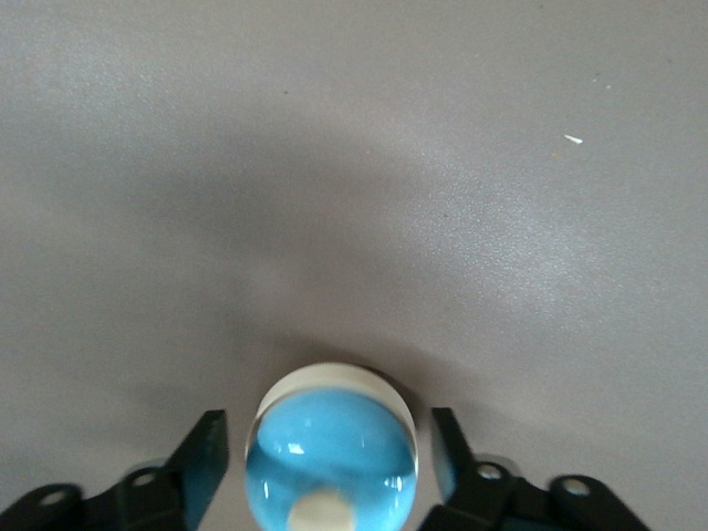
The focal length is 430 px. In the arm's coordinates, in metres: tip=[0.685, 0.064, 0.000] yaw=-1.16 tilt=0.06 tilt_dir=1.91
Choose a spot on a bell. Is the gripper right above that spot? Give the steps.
Bell: pixel (332, 454)
Spot straight below the gripper: (328, 423)
Error right in the image ≈ 0.005 m
Error up in the image ≈ 0.007 m, after correcting for the viewing angle (in raw pixels, the point is below the landing spot)
Image right, in the arm's axes = (cos(yaw), sin(yaw)) = (cos(-1.16), sin(-1.16)) = (0.399, -0.917)
Image up, in the arm's axes = (-sin(yaw), cos(yaw)) = (0.917, 0.399)
Move = error right × image right + error up × image up = 0.005 × (0.399, -0.917) + 0.007 × (0.917, 0.399) = (0.008, -0.002) m
New position = tip + move = (0.685, 0.064) + (0.008, -0.002) = (0.693, 0.062) m
Length of the move = √(0.008² + (-0.002)²) = 0.008 m
Lined up (within 0.02 m)? 0.008 < 0.02, so yes
